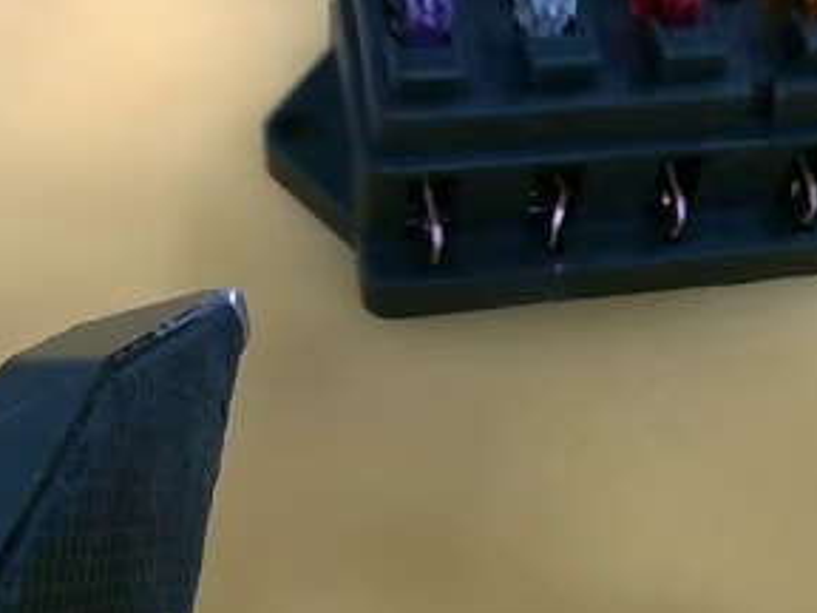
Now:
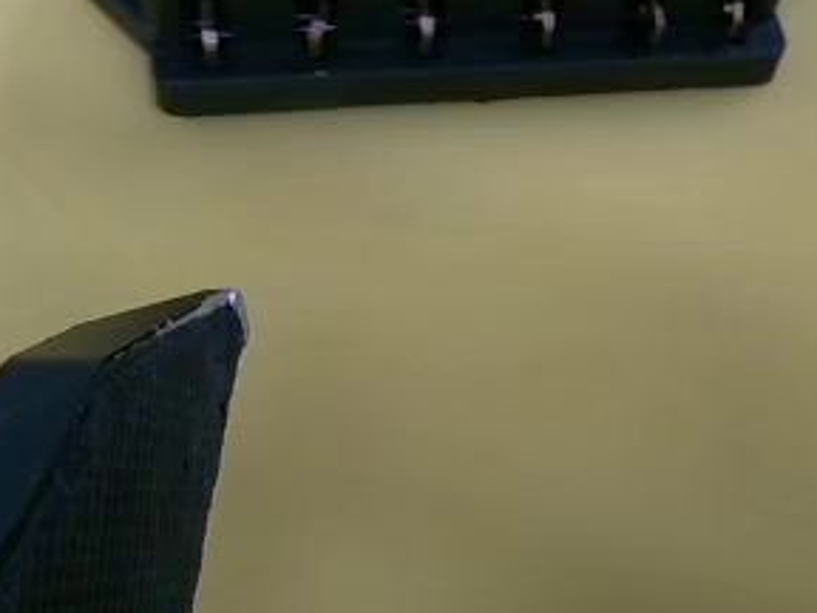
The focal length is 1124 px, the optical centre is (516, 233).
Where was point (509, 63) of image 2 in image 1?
[764, 245]
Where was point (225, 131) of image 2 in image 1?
[443, 333]
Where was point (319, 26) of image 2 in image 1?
[557, 215]
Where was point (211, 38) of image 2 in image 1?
[438, 235]
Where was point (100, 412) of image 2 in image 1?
on the gripper
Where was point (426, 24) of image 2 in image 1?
[679, 206]
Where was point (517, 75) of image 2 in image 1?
[773, 256]
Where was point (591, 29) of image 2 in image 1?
out of view
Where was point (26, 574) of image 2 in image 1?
on the gripper
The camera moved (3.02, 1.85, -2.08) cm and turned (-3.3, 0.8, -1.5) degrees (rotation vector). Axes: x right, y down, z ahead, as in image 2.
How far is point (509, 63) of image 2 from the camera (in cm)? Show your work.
In image 1: (764, 245)
Lens distortion: small
Without the rotation = (764, 245) rotated by (3.3, -0.8, 1.5) degrees = (748, 187)
Parallax in x = 748 − 509 = 239 px
Pixels from centre = 748 − 516 = 232 px
Depth = (focal length × move right − pixels from centre × move ahead) / parallax = (1124 × 3.02 − 232 × (-2.08)) / 239 = (3394.48 − (-482.56)) / 239 = 3877.04 / 239 = 16.2 cm
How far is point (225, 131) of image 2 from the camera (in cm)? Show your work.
In image 1: (443, 333)
Lens distortion: small
Without the rotation = (443, 333) rotated by (3.3, -0.8, 1.5) degrees = (426, 266)
Parallax in x = 426 − 225 = 201 px
Pixels from centre = 426 − 516 = -90 px
Depth = (focal length × move right − pixels from centre × move ahead) / parallax = (1124 × 3.02 − (-90) × (-2.08)) / 201 = (3394.48 − 187.2) / 201 = 3207.28 / 201 = 16.0 cm
